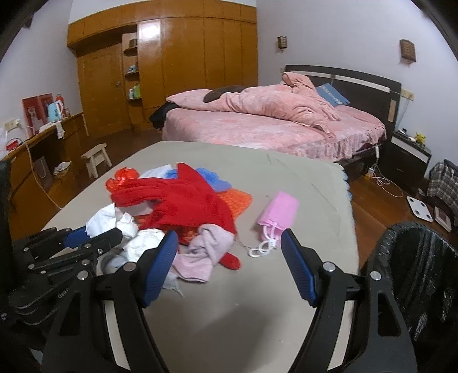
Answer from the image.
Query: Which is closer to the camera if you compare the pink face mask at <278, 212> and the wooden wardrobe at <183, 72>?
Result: The pink face mask
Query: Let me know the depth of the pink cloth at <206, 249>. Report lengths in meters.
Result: ~0.176 m
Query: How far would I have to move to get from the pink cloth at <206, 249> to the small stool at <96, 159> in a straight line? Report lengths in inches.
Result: ~74.4 in
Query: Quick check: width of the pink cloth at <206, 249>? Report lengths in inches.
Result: ~1.5 in
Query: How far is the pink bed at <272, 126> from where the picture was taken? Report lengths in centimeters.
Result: ~84.2 cm
